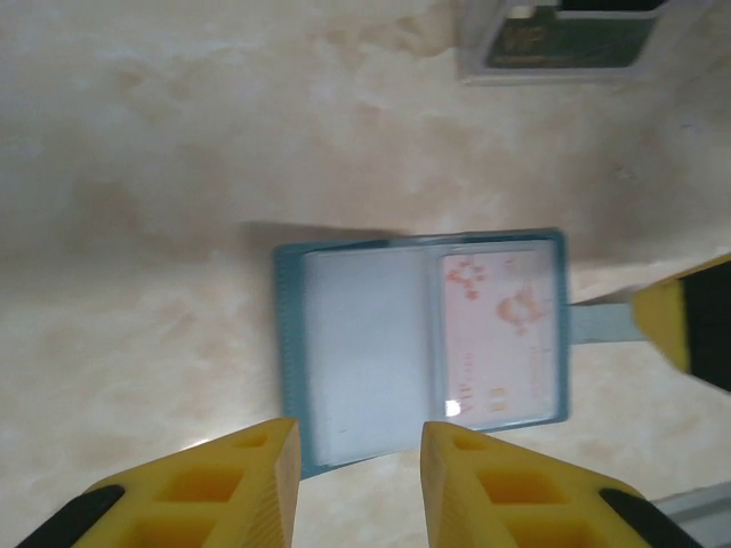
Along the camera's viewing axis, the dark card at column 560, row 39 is 8.4 inches out.
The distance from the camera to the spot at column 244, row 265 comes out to 8.2 inches.
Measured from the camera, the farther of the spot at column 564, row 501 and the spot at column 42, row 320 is the spot at column 42, row 320.
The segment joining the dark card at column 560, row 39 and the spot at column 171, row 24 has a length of 7.1 inches.
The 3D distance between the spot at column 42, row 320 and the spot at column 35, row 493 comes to 3.0 inches.
